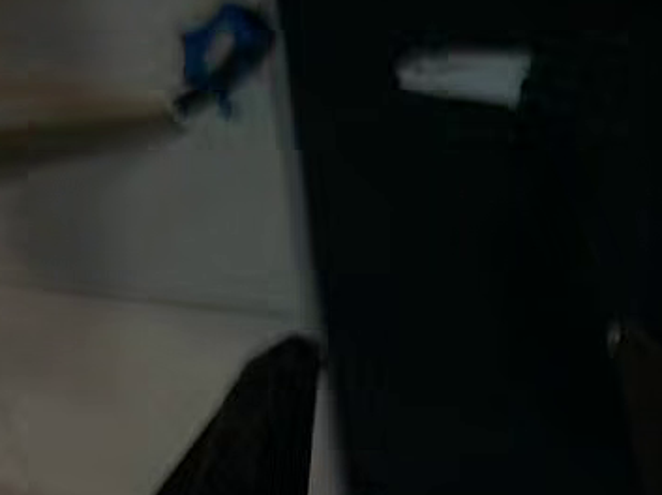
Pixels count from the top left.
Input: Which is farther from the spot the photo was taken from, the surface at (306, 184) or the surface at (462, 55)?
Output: the surface at (306, 184)
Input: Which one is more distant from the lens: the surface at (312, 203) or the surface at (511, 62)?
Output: the surface at (312, 203)
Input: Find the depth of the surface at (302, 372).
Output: 3.9 inches
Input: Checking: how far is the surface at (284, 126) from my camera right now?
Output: 17.0 inches
